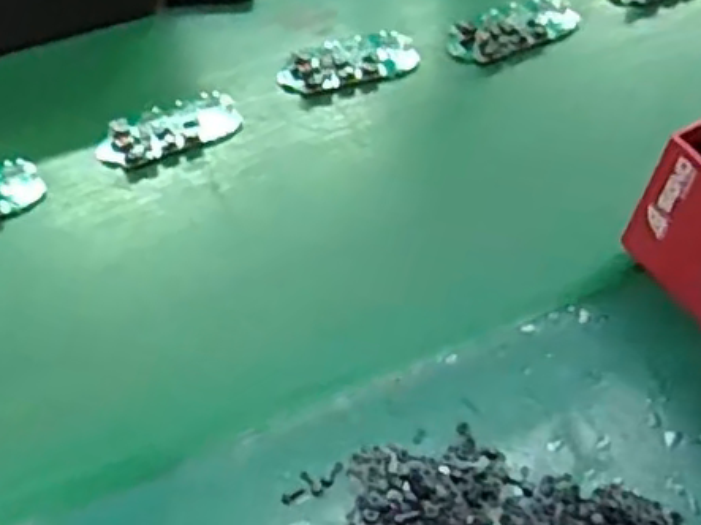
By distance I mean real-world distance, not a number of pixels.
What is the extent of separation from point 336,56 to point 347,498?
0.34 m

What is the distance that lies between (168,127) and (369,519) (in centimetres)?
30.7

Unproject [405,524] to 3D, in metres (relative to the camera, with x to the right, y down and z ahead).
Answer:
(0.025, 0.126, 0.436)

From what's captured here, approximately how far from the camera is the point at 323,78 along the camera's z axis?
0.64m

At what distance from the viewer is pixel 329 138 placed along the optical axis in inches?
24.15

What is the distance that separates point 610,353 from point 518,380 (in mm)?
52

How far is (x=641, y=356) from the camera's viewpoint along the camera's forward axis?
505mm

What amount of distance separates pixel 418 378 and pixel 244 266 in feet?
0.45

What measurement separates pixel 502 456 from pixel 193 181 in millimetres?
265

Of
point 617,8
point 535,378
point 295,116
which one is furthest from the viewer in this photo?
point 617,8

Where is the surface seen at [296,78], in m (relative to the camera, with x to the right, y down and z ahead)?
(-0.040, -0.132, 0.638)

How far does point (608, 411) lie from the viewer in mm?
488

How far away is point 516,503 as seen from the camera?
0.45 meters

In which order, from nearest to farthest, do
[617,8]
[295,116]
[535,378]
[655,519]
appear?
[655,519]
[535,378]
[295,116]
[617,8]

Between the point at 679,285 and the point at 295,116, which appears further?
the point at 295,116

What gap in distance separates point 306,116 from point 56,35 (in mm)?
212

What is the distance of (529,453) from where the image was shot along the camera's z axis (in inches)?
18.51

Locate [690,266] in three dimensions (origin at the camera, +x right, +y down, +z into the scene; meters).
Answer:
(0.177, 0.002, 0.506)

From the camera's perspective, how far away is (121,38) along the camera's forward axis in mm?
676

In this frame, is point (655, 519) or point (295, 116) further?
point (295, 116)

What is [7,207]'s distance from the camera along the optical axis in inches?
22.01

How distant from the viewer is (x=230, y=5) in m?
0.70

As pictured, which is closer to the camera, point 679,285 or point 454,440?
point 454,440
